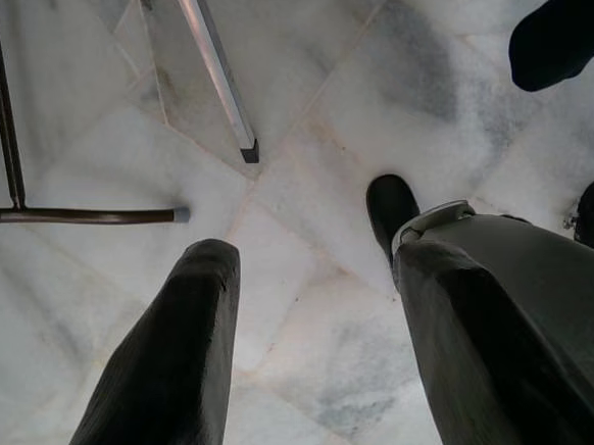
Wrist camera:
The segment joining the marble floor located at (x=297, y=115) and point (x=328, y=182) has a length of 11.0 cm.
From where the picture was taken, the marble floor located at (x=297, y=115) is about 63.0 cm away.
In terms of distance to the camera, between point (x=368, y=177) and point (x=457, y=333) the larger belongs to point (x=368, y=177).
Measured from the camera, point (x=93, y=155) is 68.0 cm away.
From the viewpoint of this photo, point (x=328, y=182) is 63.7 cm away.
Point (x=359, y=256) sits 64.5 cm from the camera.
The picture puts point (x=307, y=110) at a depth of 62.8 cm.
